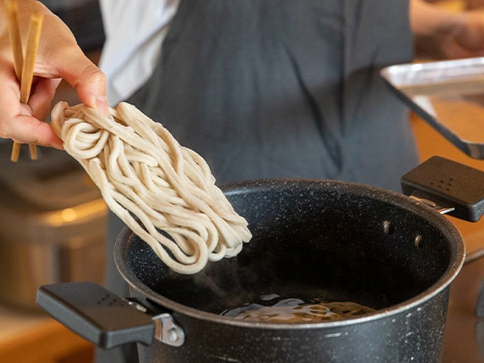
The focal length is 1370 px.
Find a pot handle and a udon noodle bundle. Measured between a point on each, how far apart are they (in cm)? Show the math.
Pot handle: at (106, 316), depth ≈ 77.7 cm
Udon noodle bundle: at (153, 184), depth ≈ 90.1 cm
Offset in the image plane ≈ 7.6 cm
Depth offset = 90.1 - 77.7 = 12.4 cm
Total distance = √(offset in the image plane² + depth offset²) = √(7.6² + 12.4²) = 14.5 cm
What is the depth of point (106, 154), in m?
0.898
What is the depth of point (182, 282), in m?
0.922
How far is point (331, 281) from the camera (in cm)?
96.0
